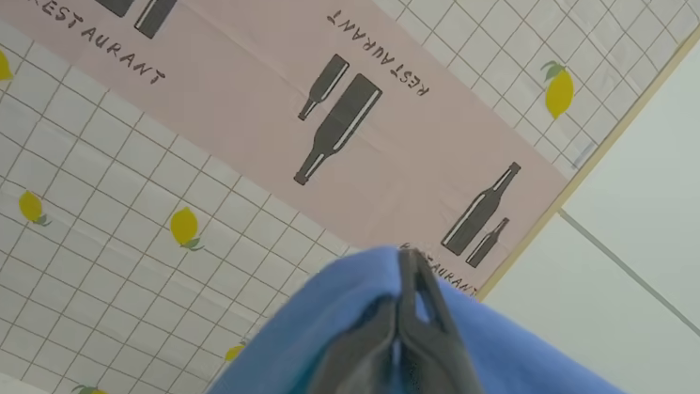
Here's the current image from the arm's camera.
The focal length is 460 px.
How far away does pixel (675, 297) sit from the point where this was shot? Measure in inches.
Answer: 37.6 in.
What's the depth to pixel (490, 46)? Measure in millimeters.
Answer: I'd say 687 mm.
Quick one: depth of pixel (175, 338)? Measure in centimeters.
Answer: Maybe 72.6 cm.
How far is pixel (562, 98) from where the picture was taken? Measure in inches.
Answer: I'd say 28.5 in.
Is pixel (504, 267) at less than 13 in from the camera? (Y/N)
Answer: N
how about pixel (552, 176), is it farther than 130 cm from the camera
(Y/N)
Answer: N
